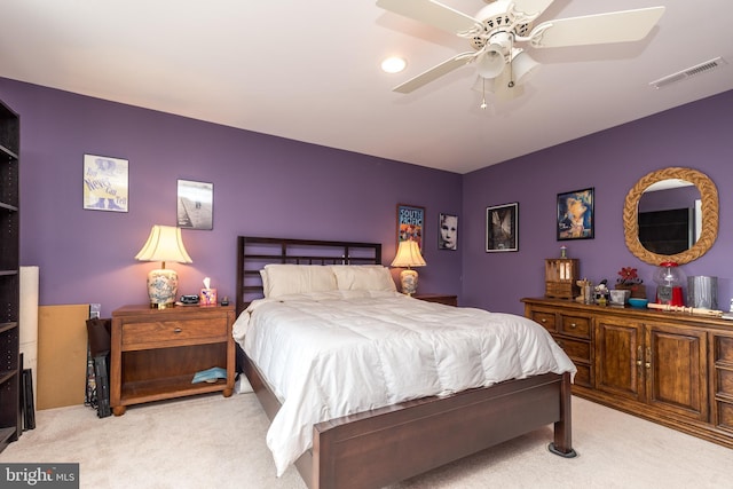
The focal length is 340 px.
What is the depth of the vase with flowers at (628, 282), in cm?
315.6
